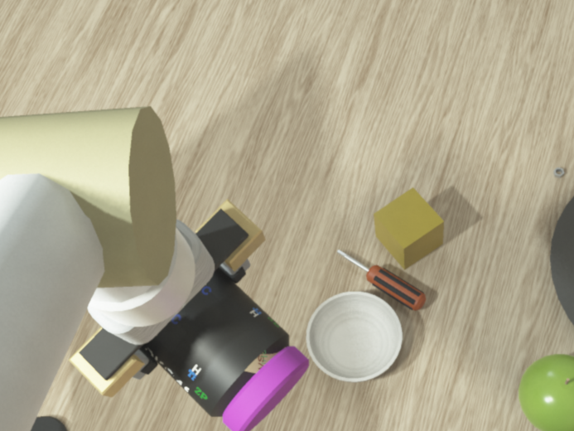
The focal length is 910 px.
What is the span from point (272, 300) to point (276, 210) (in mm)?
105

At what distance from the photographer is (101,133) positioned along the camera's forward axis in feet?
0.871

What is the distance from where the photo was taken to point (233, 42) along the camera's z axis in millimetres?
1097

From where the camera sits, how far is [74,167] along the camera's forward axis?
10.27 inches

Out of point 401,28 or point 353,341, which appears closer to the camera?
point 353,341

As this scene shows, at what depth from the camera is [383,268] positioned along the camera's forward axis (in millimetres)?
914

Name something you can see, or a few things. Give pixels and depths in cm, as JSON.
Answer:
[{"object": "cube", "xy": [408, 228], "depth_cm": 89.2}, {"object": "bowl", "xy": [354, 336], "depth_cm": 89.3}, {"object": "screwdriver", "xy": [391, 284], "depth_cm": 89.8}]

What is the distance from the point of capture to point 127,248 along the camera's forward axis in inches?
10.34

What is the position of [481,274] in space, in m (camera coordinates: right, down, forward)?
(0.195, 0.059, 0.912)

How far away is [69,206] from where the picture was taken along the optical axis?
10.10 inches

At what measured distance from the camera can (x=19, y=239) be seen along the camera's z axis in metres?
0.237

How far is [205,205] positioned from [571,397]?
43.0cm

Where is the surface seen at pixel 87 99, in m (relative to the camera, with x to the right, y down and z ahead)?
(-0.240, -0.140, 1.085)

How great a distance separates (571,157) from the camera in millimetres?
962

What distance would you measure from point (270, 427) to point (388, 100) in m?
0.392

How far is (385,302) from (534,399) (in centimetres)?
16.9
